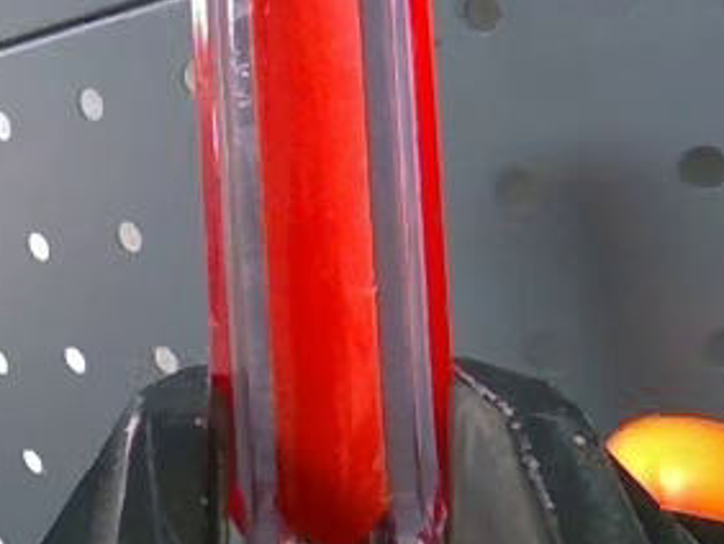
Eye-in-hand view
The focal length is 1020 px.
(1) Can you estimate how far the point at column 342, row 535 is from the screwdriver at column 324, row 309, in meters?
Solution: 0.021 m.
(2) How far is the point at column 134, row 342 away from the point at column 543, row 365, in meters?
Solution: 0.083 m.
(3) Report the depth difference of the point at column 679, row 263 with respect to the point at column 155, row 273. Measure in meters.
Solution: -0.049 m.
